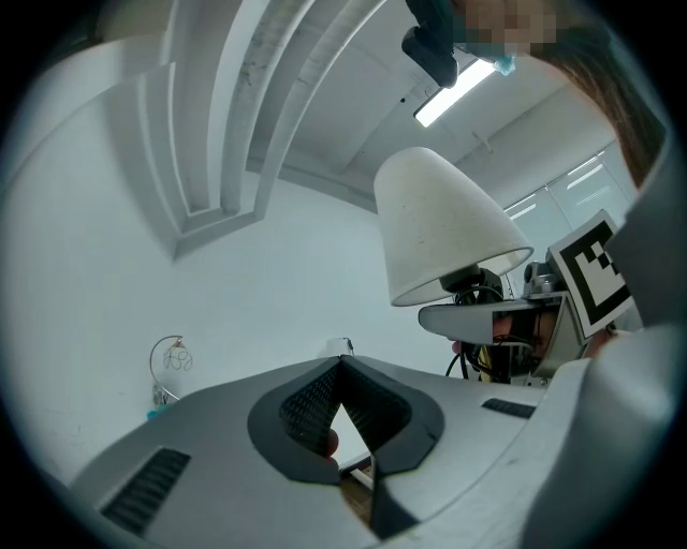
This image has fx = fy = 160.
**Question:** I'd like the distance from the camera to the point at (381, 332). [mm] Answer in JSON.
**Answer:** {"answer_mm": 1400}

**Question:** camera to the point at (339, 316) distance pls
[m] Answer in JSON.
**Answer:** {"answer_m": 1.222}

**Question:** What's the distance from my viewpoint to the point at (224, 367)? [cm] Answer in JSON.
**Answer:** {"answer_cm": 71.5}

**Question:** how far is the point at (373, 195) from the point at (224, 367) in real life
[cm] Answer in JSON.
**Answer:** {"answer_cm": 253.4}

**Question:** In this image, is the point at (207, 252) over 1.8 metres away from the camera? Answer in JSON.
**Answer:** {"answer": false}

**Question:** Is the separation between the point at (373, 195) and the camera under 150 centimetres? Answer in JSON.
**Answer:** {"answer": false}

